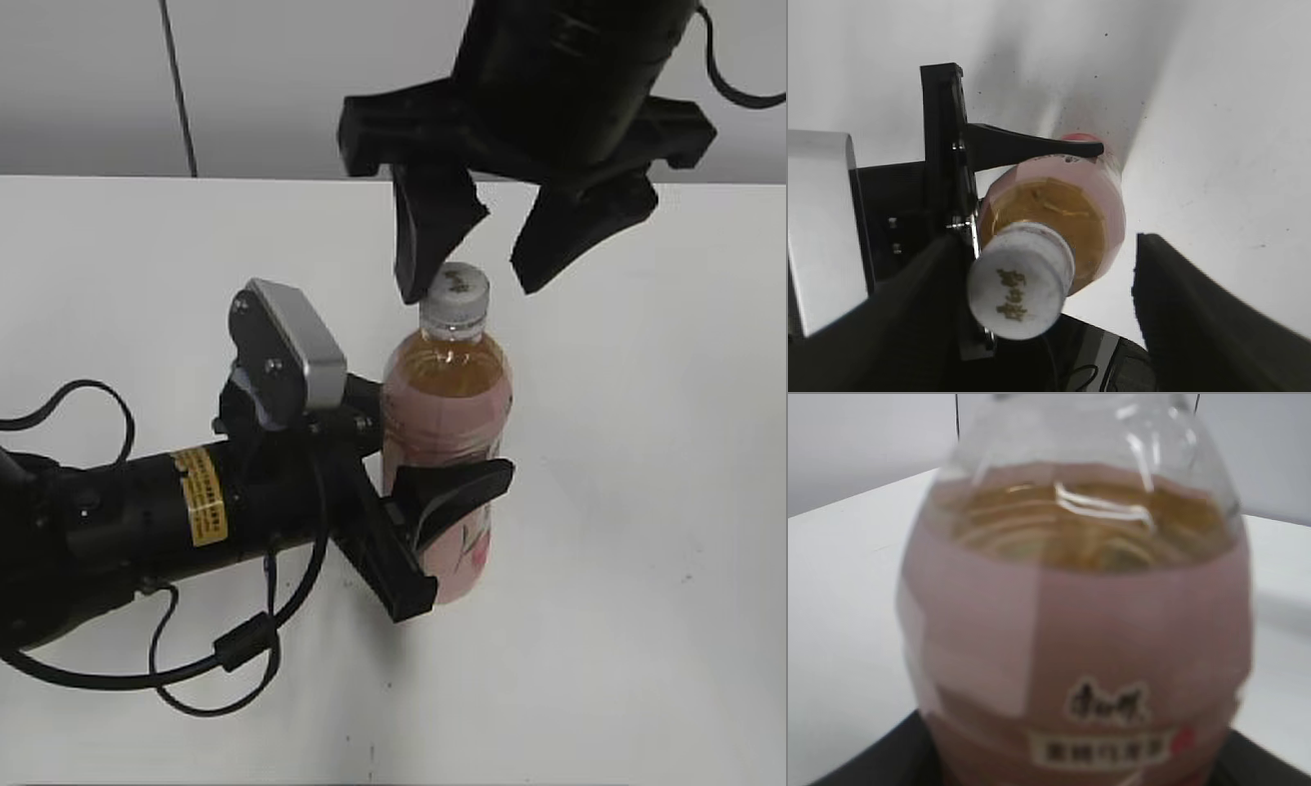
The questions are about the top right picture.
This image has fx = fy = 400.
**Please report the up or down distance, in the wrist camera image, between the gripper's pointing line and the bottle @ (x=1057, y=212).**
0.005 m up.

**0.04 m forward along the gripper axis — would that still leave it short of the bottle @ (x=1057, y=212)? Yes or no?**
No.

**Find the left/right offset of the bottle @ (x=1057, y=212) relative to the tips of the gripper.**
0.004 m right.

